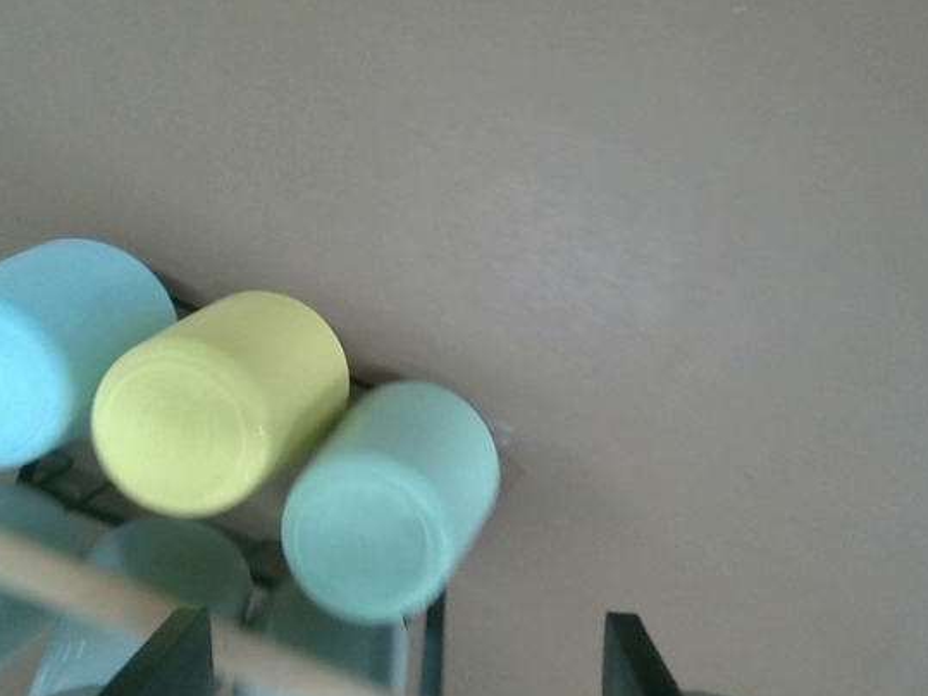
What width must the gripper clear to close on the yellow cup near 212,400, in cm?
That'd be about 6 cm.

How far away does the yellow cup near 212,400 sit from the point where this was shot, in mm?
The depth is 205 mm.

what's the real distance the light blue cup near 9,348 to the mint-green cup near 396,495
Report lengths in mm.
Best guess: 126 mm.

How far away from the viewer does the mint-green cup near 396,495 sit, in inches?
That's 9 in.

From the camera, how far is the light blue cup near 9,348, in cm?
That's 20 cm.

